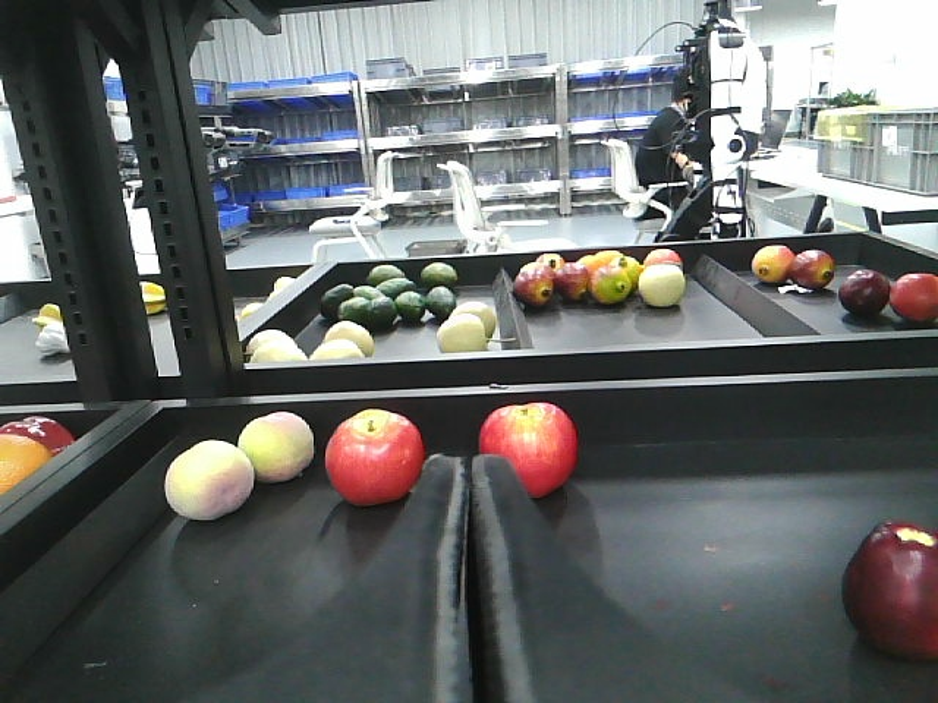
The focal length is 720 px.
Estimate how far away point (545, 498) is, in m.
0.72
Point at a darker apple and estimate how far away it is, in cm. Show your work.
Location: (913, 299)
Edge pixels: (913, 273), (913, 321)
Apparent size = 321 − 273 = 48 px
Actual size ≈ 7.4 cm
Depth = focal length × actual size ÷ apparent size = 720 × 7.4 ÷ 48 = 111.0 cm
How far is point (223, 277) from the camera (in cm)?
90.1
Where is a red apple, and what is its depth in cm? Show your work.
Location: (535, 435)
Edge pixels: (497, 409), (570, 473)
Apparent size = √((570 − 497)² + (473 − 409)²) = 97 px
Actual size ≈ 9.7 cm
Depth = focal length × actual size ÷ apparent size = 720 × 9.7 ÷ 97 = 72.0 cm
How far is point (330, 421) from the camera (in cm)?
83.5
